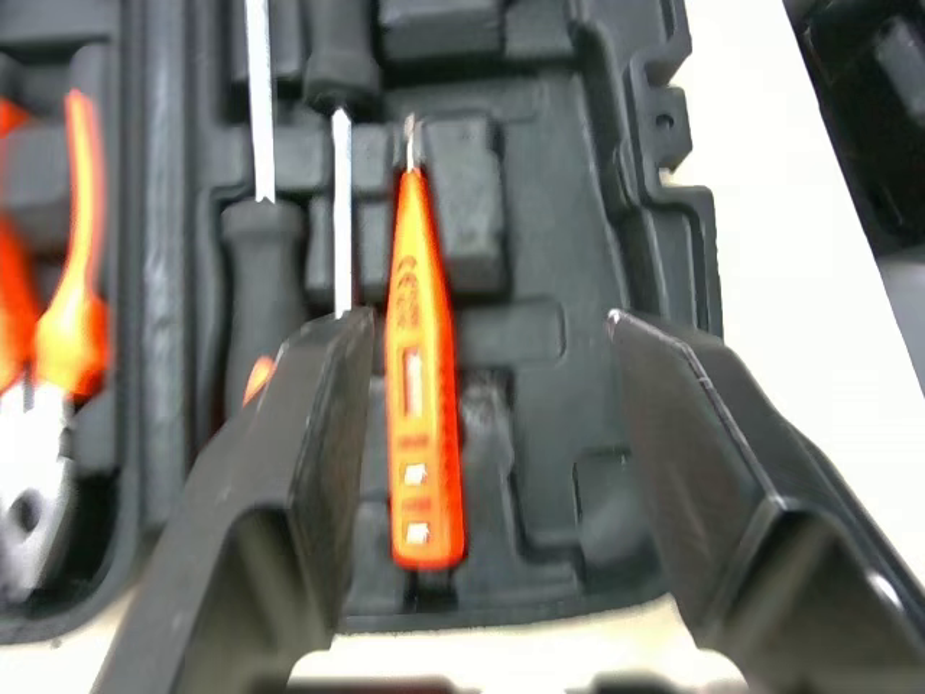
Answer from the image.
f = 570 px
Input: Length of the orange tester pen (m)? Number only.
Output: 0.128
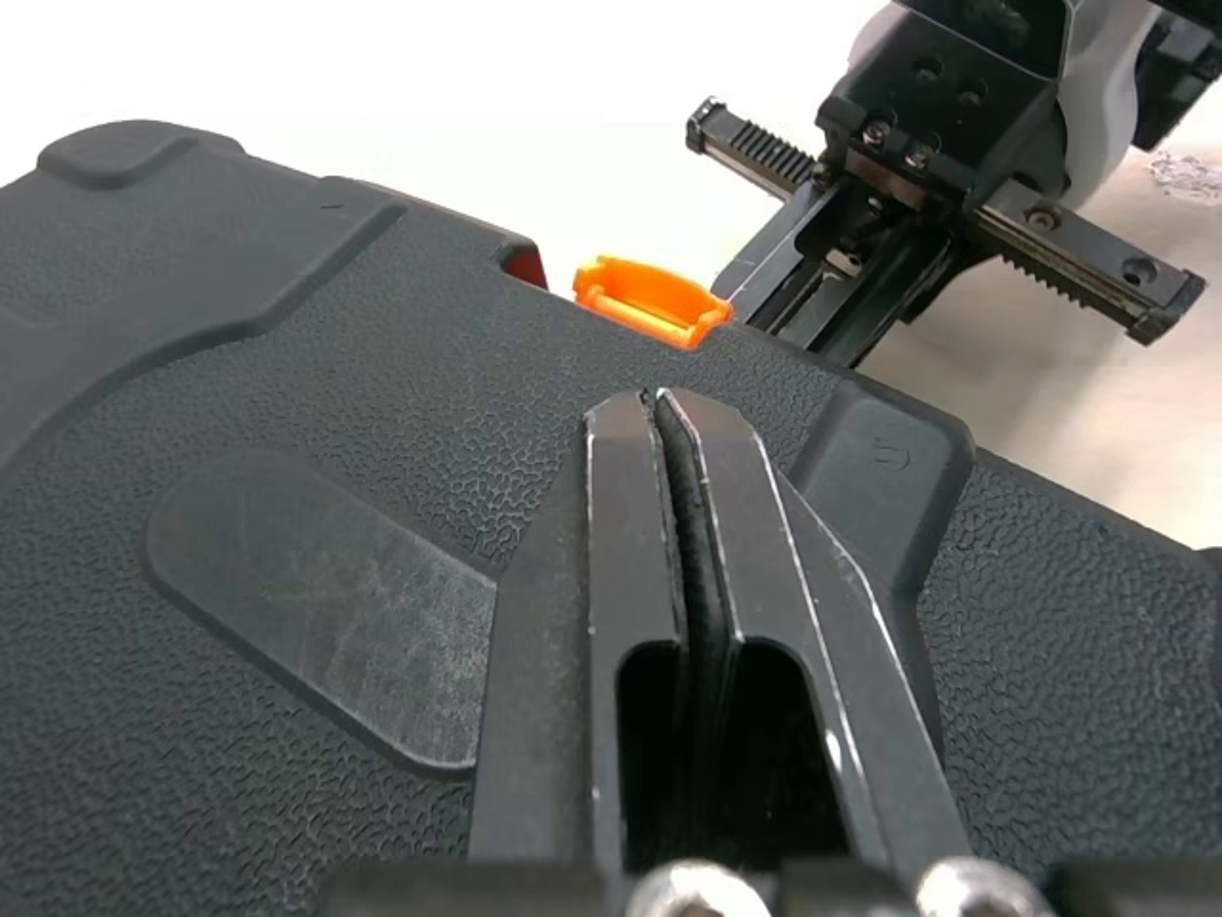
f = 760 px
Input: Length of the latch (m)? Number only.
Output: 0.029
